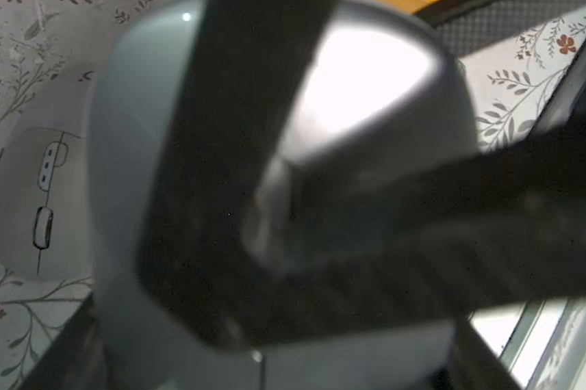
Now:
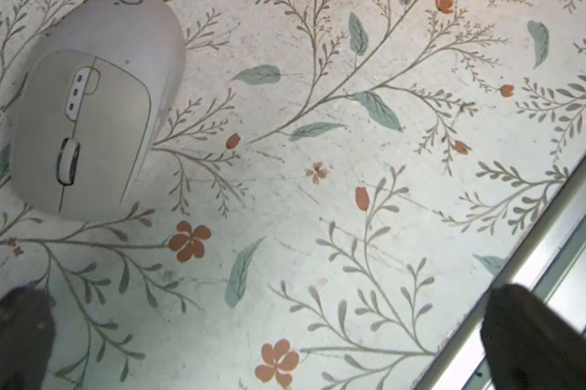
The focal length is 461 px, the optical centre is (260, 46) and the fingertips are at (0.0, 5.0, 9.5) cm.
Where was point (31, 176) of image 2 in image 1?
[10, 243]
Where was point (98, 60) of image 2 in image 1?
[65, 135]
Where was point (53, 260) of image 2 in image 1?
[34, 318]
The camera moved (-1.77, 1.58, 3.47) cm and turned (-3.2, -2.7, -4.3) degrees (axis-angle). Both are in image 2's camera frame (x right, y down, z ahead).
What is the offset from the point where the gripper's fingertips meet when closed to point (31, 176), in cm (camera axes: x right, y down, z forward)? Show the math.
Same point in image 1: (10, 243)
Lens distortion: small, but non-square pixels can throw off triangulation
Depth by eye ≈ 19.9 cm
Right of the camera ≈ -9.9 cm
Down from the camera ≈ 5.2 cm
Offset = (right, down, depth) − fingertips = (-9.9, 5.2, 19.9) − (0.0, 5.0, 9.5) = (-9.9, 0.2, 10.4) cm
Is that point where the fingertips would close? no
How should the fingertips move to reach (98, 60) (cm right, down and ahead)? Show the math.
Same point in image 1: (65, 135)
Lens distortion: small, but non-square pixels can throw off triangulation
Depth by eye ≈ 19.9 cm
Right of the camera = (x − centre x) × depth / focal length = (98 − 260) × 19.9 / 461 = -7.0 cm
Down from the camera = (y − centre y) × depth / focal length = (60 − 46) × 19.9 / 461 = 0.6 cm
Offset = (right, down, depth) − fingertips = (-7.0, 0.6, 19.9) − (0.0, 5.0, 9.5) = (-7.0, -4.4, 10.4) cm
Is that point where the fingertips would close? no
